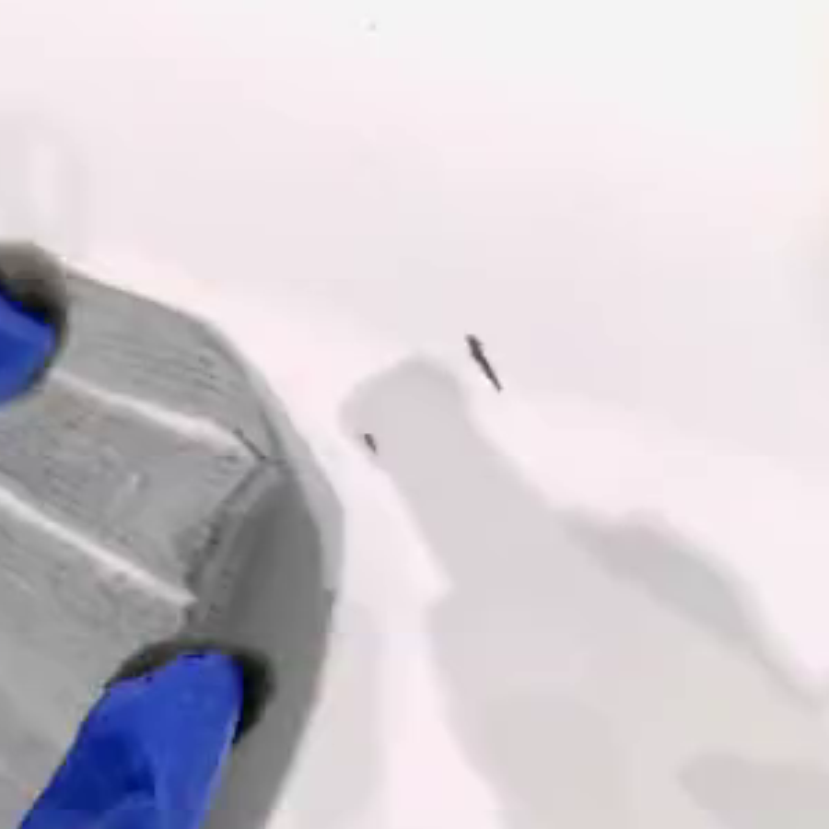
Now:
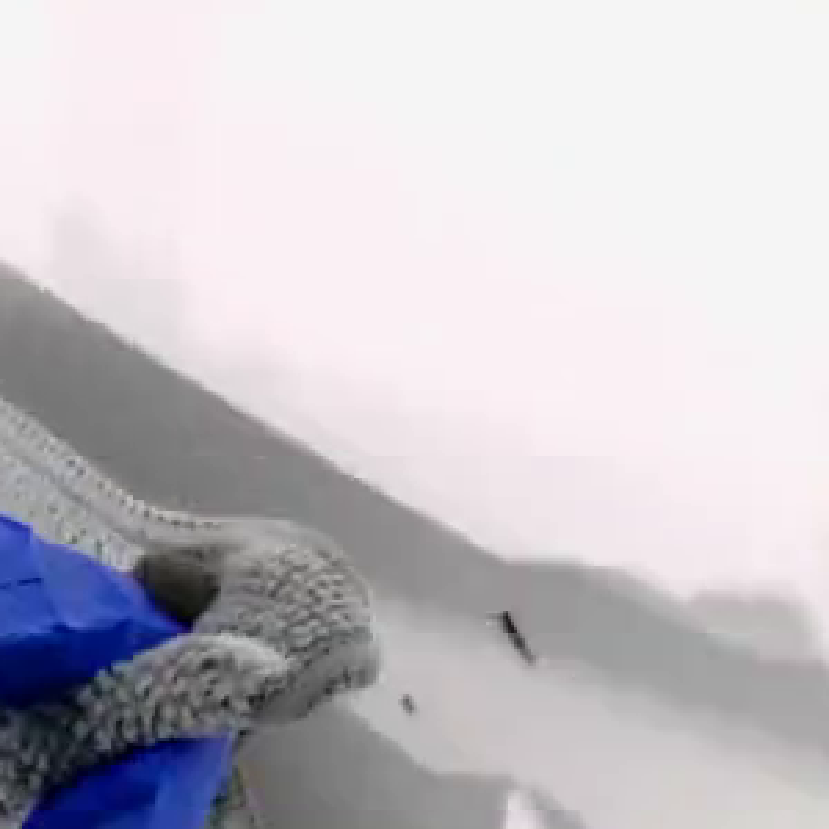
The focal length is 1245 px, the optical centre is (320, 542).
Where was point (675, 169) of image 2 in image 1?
out of view
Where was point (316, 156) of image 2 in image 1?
out of view
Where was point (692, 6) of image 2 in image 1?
out of view
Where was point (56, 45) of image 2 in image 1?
out of view
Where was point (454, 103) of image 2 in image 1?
out of view
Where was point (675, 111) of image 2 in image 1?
out of view
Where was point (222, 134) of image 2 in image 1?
out of view
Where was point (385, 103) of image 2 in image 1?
out of view
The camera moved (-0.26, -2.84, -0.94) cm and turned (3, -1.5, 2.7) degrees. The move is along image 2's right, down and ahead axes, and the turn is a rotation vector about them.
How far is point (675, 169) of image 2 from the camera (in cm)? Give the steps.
In image 1: out of view, so can't triangulate
Estimated depth ~ 14.3 cm
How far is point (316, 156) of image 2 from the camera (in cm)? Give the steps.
In image 1: out of view, so can't triangulate
Estimated depth ~ 16.3 cm
